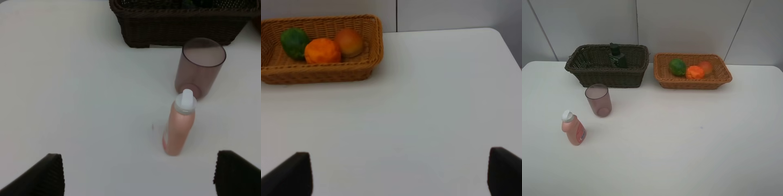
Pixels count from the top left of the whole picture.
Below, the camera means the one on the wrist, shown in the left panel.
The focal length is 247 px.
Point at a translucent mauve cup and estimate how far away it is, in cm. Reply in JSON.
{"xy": [199, 69], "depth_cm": 38.4}
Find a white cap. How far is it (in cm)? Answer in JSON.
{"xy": [186, 102], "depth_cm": 32.0}
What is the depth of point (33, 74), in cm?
48.5
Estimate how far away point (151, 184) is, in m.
0.369
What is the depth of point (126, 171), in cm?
37.9
